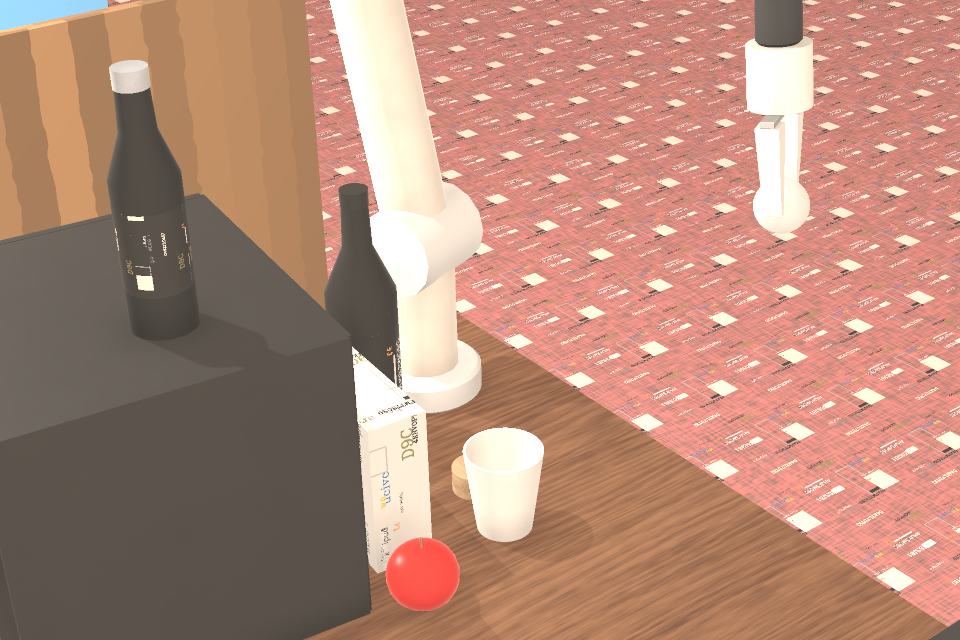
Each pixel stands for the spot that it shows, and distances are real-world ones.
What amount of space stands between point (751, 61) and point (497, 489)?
0.468m

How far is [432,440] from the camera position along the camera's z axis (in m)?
1.660

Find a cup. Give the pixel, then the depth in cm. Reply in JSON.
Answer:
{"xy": [508, 491], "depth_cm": 145.7}

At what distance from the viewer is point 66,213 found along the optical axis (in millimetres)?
1913

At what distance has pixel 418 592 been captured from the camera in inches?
54.09

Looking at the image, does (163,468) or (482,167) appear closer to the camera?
(163,468)

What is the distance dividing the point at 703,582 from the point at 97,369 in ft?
1.974

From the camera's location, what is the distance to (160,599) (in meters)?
1.276

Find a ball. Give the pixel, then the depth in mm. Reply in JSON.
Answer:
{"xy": [791, 209], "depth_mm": 1364}

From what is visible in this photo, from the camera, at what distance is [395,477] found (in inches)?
55.89

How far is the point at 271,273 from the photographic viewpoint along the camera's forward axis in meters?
1.372

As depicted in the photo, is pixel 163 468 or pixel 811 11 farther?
pixel 811 11

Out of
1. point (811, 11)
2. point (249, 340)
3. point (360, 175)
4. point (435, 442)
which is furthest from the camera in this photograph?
point (811, 11)

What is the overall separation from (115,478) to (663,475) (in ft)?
2.040

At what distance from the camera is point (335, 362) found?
1.267 m

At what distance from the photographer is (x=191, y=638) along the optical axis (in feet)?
4.301

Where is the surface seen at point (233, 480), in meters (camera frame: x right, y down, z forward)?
(-0.207, 0.135, 1.263)

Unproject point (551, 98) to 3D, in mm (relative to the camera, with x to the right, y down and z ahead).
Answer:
(206, -637, 4336)

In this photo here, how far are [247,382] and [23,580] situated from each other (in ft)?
0.773
